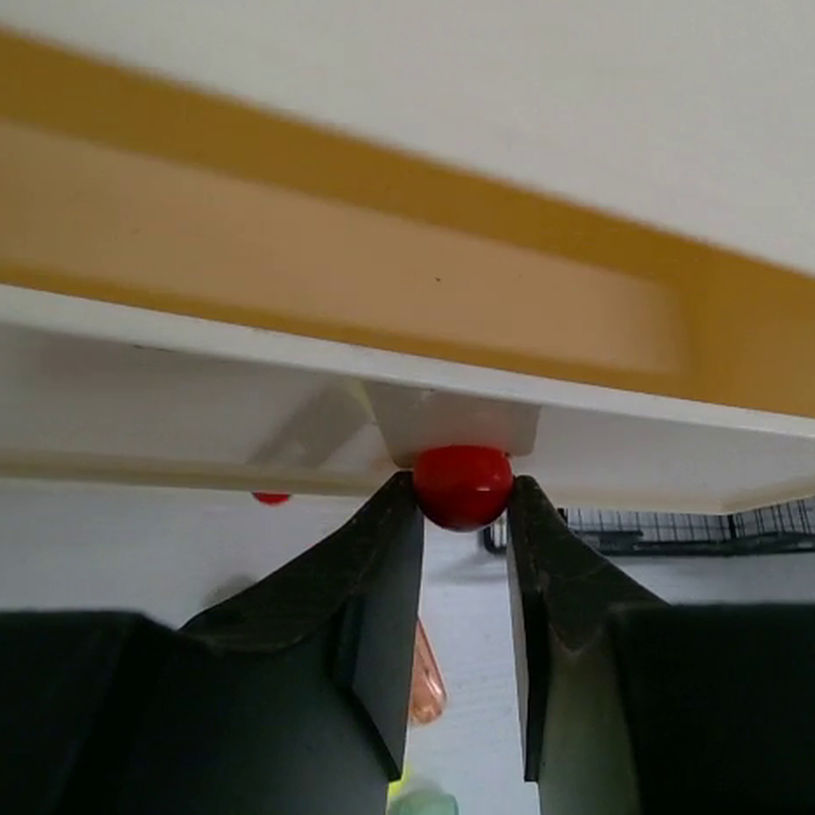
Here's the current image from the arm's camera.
[INFO] the red knob seen at 461,482 from gripper fingertips: 1.1 inches
